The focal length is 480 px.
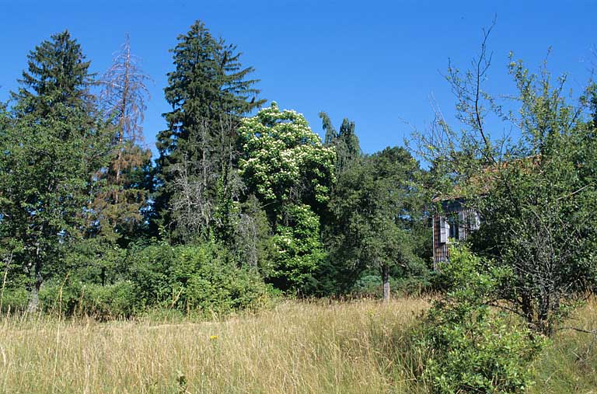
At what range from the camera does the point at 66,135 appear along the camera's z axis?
43.0ft

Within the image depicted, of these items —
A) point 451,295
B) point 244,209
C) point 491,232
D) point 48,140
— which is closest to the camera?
point 451,295

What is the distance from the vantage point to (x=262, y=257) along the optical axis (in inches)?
835

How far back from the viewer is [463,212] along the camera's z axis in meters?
5.43

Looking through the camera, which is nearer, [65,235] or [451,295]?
[451,295]

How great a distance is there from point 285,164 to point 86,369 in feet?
71.1

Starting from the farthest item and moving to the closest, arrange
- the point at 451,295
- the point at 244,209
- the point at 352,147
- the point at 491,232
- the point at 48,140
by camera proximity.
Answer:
the point at 352,147
the point at 244,209
the point at 48,140
the point at 491,232
the point at 451,295

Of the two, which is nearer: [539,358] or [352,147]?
[539,358]

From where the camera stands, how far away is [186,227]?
21.0 metres

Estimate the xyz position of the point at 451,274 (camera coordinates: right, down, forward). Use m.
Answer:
(1.34, 0.68, 4.18)

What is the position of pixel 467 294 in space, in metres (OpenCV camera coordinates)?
(1.40, 0.81, 3.95)

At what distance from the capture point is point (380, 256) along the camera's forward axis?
18469 millimetres

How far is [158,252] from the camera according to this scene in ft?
46.2

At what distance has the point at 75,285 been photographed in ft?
37.6

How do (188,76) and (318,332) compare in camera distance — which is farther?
(188,76)

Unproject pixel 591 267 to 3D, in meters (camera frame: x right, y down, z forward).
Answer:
(2.68, 0.65, 4.35)

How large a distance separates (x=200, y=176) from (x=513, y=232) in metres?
20.0

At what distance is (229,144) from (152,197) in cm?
545

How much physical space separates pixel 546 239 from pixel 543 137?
1310mm

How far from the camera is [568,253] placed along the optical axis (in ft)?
14.7

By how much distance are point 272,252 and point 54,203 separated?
13.1 m

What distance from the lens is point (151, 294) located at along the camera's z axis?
1331 cm

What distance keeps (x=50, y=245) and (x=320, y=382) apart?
372 inches
